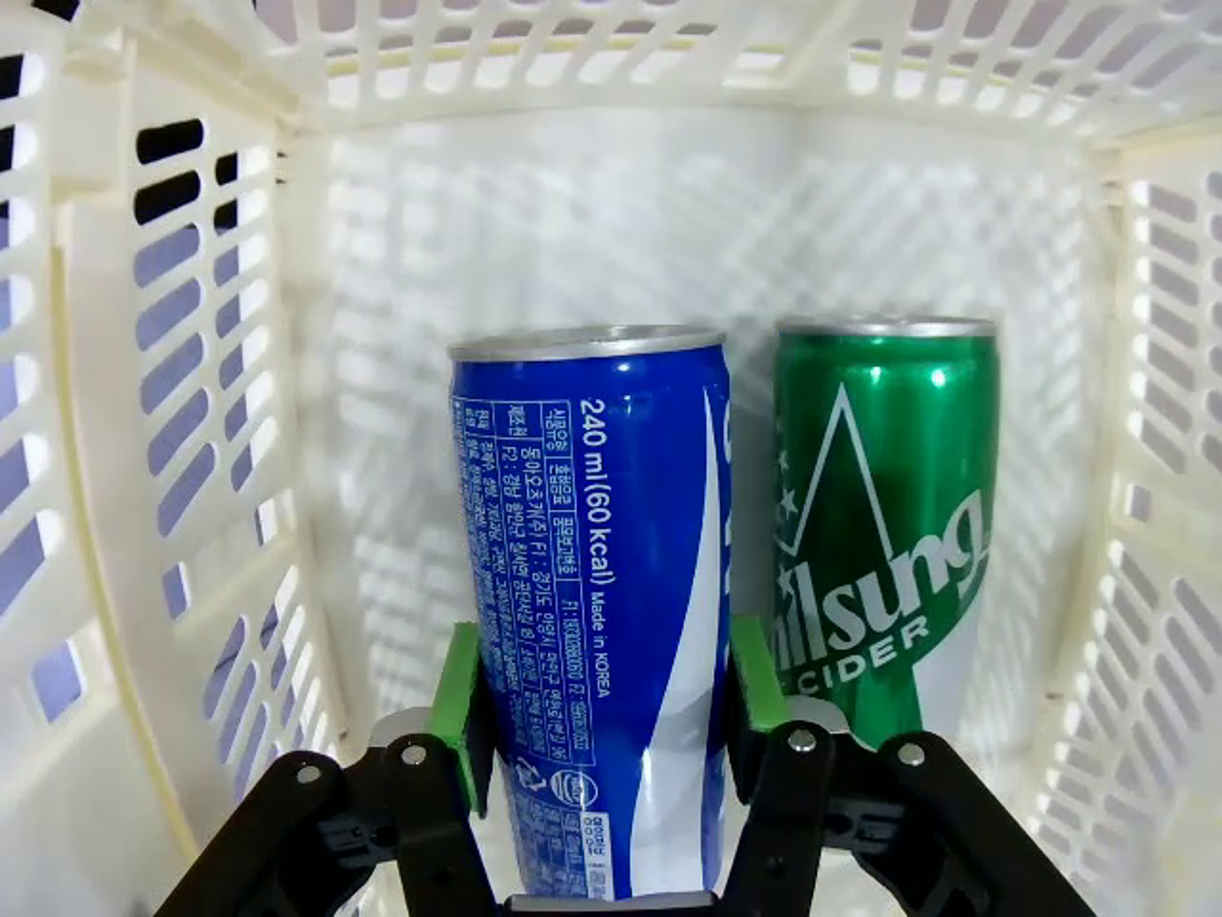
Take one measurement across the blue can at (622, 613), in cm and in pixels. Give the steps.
True size ≈ 4.5 cm
Endpoints: (478, 613), (726, 613)
Size in the image = 726 − 478 = 248 px
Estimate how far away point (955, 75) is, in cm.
12.6
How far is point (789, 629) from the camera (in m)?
0.154
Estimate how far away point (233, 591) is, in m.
0.135
